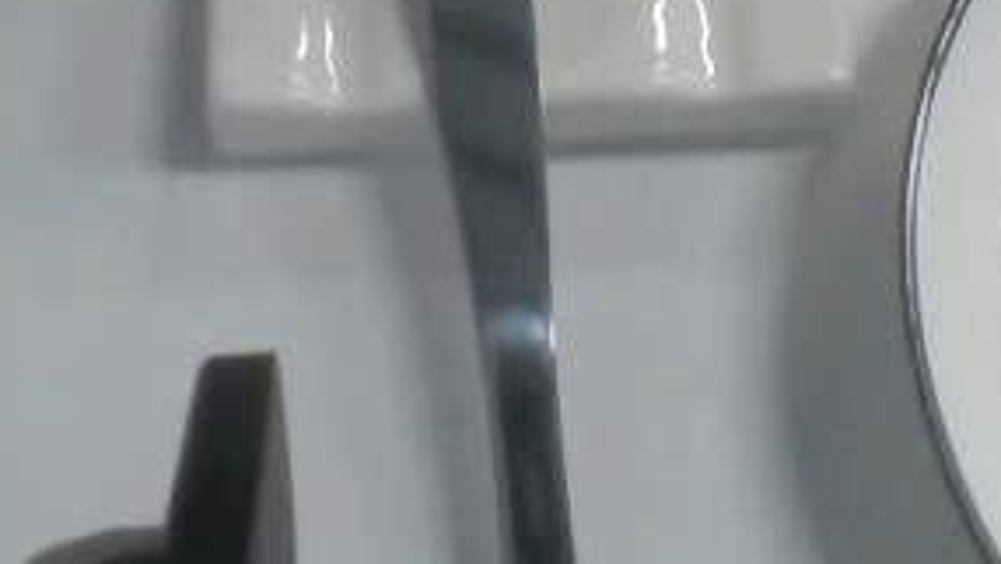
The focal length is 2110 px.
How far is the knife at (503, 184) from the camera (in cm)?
32.5
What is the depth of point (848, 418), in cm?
33.5
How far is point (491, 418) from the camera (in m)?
0.329
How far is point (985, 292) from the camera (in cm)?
32.5
